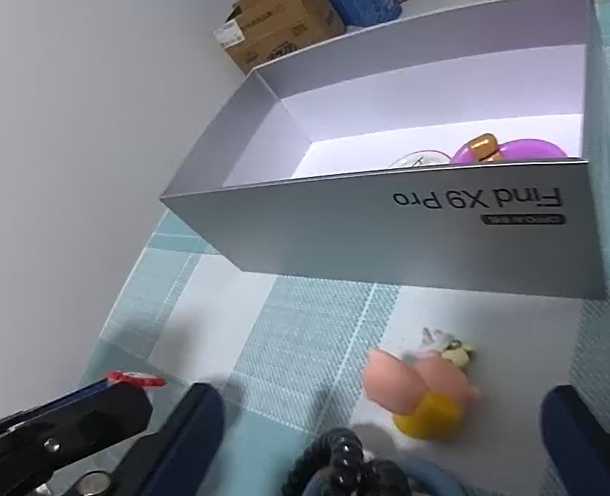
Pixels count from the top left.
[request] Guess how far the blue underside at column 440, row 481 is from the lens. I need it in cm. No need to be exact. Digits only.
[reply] 11
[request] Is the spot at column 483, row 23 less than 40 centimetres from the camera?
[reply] yes
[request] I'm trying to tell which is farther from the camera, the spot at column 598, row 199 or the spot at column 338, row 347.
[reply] spot at column 338, row 347
